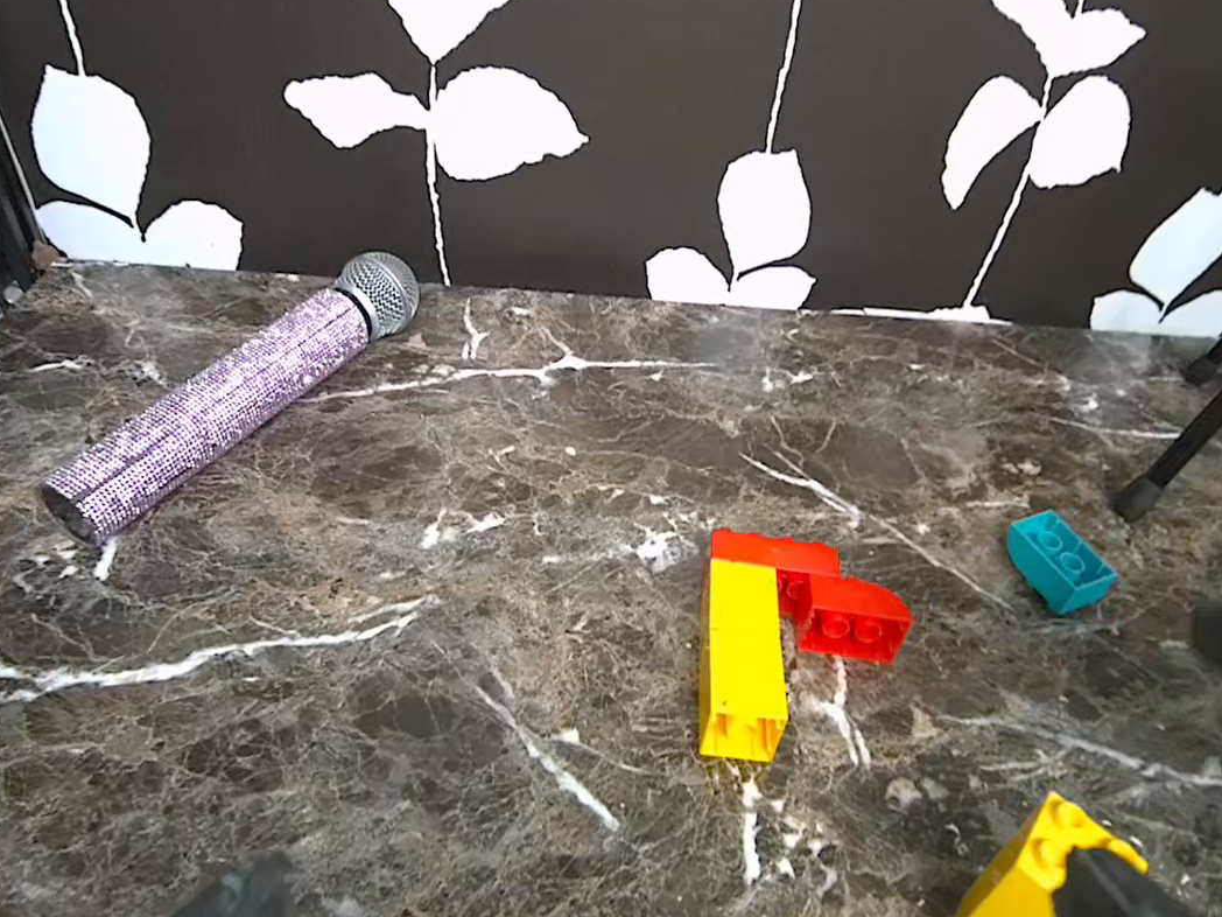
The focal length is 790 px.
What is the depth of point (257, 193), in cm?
55.8
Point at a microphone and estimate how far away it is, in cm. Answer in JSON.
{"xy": [111, 485], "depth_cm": 35.9}
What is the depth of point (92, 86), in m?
0.507
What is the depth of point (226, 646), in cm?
34.0
